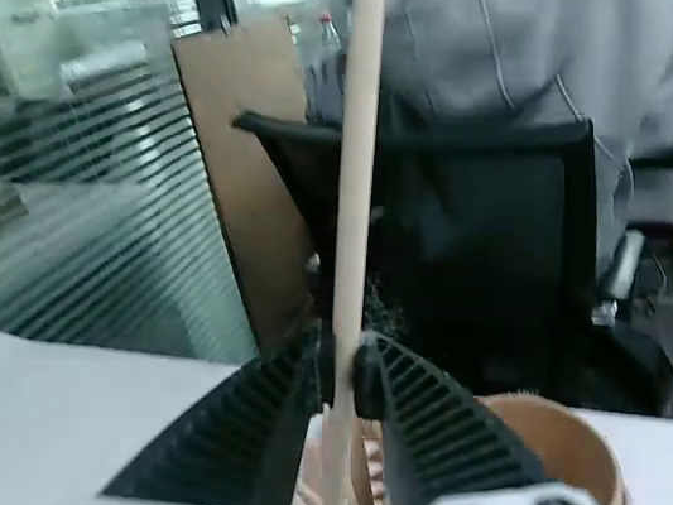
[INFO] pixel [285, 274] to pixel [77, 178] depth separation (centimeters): 60.4
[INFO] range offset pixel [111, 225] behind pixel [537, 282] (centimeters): 34.1
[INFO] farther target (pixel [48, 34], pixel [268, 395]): pixel [48, 34]
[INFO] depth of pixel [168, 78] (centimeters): 132.8
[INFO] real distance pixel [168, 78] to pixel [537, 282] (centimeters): 94.7
